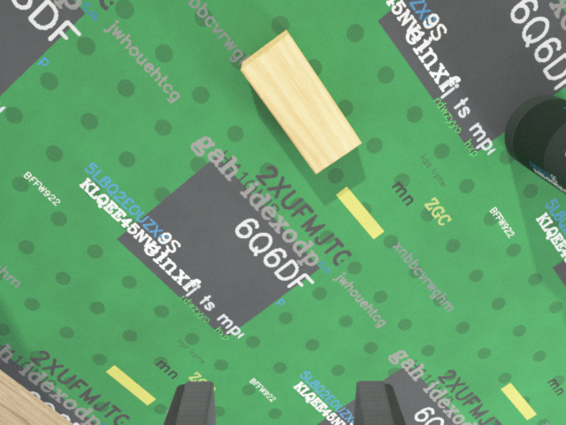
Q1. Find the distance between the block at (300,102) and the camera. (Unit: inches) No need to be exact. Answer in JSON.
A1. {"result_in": 14}

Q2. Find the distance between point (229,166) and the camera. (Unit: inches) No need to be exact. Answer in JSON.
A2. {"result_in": 16}

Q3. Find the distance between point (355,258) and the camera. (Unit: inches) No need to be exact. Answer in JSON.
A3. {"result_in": 17}

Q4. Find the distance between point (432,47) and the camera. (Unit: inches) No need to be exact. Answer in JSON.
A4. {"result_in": 15}

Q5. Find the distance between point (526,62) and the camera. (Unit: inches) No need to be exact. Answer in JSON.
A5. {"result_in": 15}

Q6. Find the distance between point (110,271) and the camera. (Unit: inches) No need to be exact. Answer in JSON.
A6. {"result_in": 17}

